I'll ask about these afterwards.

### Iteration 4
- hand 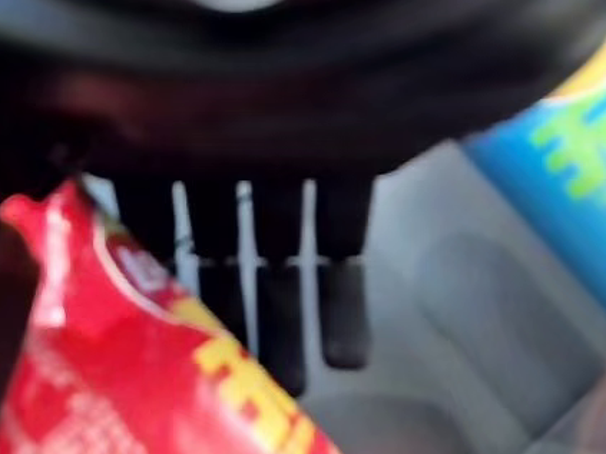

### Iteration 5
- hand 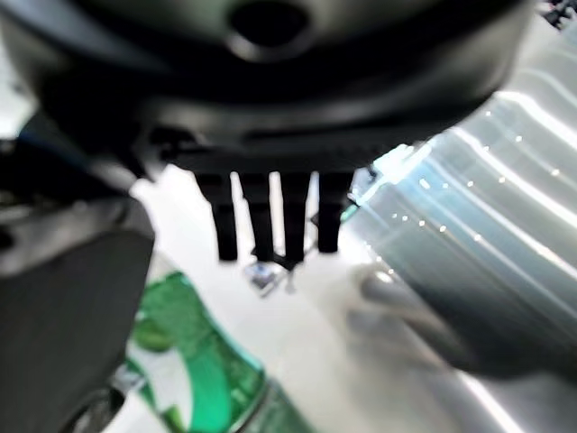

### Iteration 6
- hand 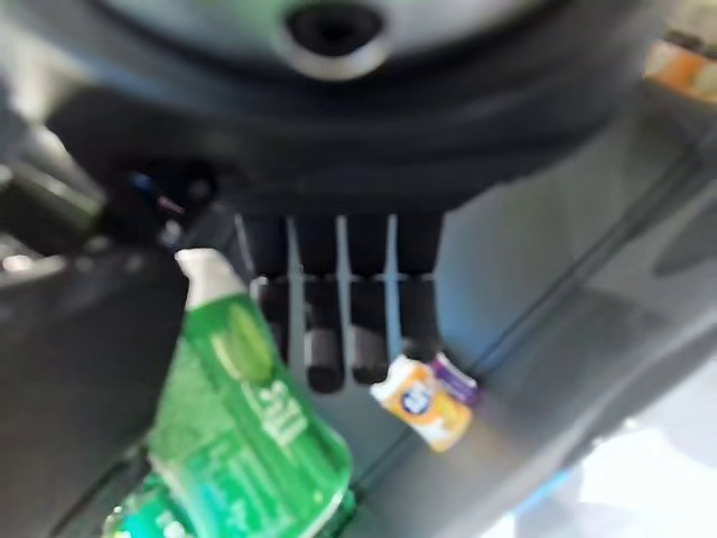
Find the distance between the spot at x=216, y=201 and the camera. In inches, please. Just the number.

2.7

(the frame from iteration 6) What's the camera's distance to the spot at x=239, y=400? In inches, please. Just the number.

3.5

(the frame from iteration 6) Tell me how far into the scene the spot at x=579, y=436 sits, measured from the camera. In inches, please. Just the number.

6.0

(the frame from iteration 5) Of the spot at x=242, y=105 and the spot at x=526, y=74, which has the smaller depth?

spot at x=242, y=105

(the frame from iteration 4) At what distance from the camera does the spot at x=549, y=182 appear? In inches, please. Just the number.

6.2

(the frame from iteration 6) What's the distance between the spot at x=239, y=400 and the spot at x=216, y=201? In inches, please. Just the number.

2.1

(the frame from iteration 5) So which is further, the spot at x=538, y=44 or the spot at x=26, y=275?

spot at x=538, y=44

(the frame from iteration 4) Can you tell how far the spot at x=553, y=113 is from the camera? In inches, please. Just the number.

6.0

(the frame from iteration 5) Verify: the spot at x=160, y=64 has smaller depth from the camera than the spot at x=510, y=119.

yes

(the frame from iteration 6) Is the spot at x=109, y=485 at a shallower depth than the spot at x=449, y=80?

no

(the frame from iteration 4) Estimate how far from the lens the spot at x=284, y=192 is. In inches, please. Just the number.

4.1

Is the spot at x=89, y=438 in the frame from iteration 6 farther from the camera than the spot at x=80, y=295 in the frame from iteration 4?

no

